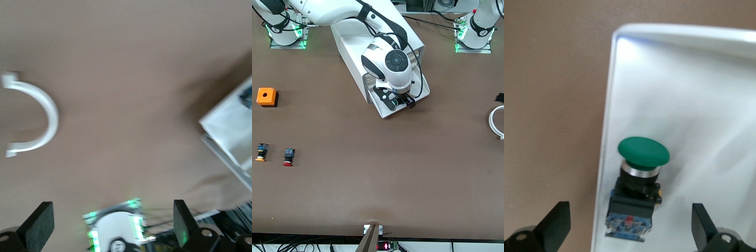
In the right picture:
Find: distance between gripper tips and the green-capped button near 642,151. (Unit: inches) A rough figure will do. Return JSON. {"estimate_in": 2}
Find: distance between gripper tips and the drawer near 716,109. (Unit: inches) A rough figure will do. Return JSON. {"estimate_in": 4}
